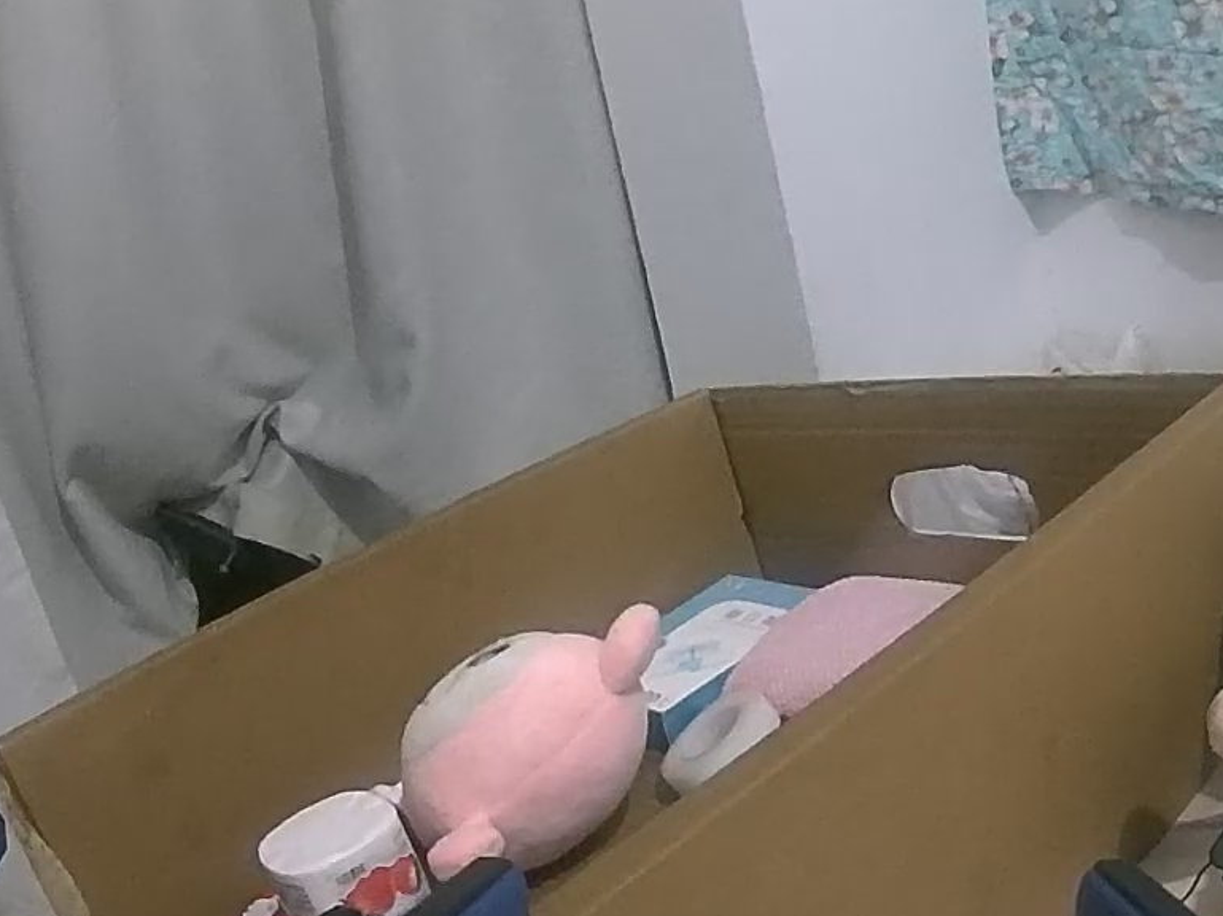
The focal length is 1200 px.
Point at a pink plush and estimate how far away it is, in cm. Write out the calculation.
Location: (520, 752)
Edges: (402, 781), (646, 721)
Size in the image = sqrt((646 - 402)**2 + (781 - 721)**2) = 251 px
Real size ~ 6.9 cm
Depth = focal length * real size / size in the image = 1200 * 6.9 / 251 = 33.0 cm
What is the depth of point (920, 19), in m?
1.71
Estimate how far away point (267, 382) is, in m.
1.54
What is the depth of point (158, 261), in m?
1.38
